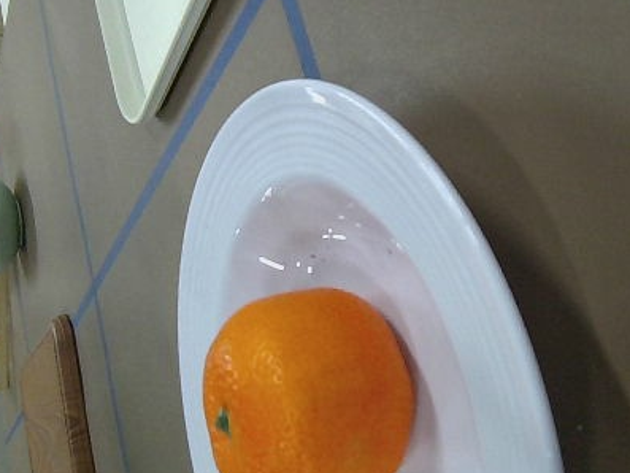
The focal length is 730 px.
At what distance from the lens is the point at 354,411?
20.8 cm

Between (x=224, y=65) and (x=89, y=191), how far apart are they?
11.57 inches

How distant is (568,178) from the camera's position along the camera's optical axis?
6.93 inches

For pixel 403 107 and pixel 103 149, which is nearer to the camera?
pixel 403 107

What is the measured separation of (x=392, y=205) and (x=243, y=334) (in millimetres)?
69

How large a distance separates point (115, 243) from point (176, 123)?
0.559 ft

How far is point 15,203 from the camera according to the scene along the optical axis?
0.91 m

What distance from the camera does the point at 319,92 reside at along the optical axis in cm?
20.7

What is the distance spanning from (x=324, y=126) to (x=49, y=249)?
0.64m

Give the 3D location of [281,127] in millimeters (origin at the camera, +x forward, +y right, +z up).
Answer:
(232, -10, 34)

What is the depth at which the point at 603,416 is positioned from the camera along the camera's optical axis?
174 millimetres

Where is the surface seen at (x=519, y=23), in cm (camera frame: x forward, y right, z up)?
(18.5, 5.3, 5.5)

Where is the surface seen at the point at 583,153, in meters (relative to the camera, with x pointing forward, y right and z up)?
(0.172, 0.064, 0.020)

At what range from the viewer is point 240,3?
32.8 cm

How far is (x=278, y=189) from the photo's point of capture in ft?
0.82

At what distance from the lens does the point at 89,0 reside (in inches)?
21.72

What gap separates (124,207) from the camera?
52.3cm

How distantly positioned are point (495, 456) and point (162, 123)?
0.33 m

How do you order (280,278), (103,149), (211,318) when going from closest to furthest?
1. (280,278)
2. (211,318)
3. (103,149)

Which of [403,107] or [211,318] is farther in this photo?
[211,318]

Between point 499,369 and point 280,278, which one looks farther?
point 280,278

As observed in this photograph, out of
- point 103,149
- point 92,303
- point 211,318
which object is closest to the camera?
point 211,318

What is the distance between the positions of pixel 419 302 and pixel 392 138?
0.06 m
